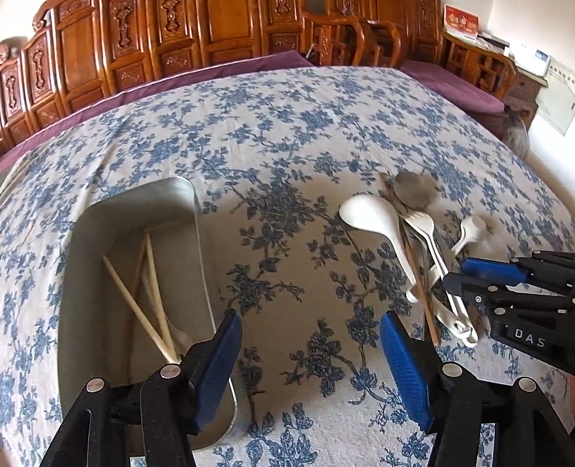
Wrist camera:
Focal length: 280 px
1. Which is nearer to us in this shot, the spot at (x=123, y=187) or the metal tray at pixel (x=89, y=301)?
metal tray at pixel (x=89, y=301)
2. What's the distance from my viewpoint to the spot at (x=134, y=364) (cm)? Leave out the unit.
17.2
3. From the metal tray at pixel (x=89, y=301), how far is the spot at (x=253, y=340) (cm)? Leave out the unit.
14.8
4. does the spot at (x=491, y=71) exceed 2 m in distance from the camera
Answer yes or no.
No
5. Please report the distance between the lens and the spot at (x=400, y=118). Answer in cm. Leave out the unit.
41.3
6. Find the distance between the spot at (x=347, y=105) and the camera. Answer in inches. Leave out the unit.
17.2
